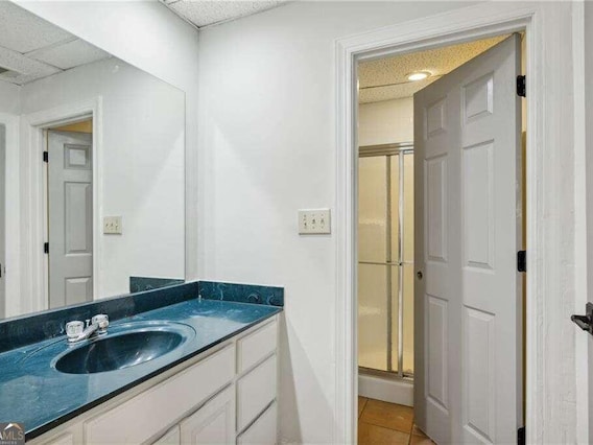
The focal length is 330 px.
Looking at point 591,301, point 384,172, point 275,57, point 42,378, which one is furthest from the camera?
point 384,172

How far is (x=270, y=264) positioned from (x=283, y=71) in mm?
1023

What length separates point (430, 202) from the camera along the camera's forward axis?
75.7 inches

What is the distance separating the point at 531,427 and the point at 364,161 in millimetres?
1978

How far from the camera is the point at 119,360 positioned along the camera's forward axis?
1.27m

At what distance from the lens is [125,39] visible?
5.03ft

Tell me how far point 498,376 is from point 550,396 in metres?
0.26

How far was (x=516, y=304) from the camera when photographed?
1.45 meters

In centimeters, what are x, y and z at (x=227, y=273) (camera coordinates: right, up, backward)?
(-40, -29, -187)

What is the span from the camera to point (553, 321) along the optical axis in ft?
4.21

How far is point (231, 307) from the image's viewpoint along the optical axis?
5.60 ft

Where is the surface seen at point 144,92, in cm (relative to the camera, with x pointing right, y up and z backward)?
(-77, 66, -165)

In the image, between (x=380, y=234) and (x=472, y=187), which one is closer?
(x=472, y=187)

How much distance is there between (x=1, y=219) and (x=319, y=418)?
159 centimetres

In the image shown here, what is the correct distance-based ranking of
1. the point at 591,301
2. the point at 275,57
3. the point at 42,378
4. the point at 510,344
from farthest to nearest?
the point at 275,57, the point at 510,344, the point at 591,301, the point at 42,378

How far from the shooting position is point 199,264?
1.95m

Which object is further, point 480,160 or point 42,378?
point 480,160

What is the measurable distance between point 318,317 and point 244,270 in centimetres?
48

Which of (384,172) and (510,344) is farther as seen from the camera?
(384,172)

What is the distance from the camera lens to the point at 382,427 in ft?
6.93

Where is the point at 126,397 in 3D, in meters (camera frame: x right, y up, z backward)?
(-0.46, -0.47, -0.88)

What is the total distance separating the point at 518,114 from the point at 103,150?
1842mm

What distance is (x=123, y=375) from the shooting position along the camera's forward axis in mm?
915
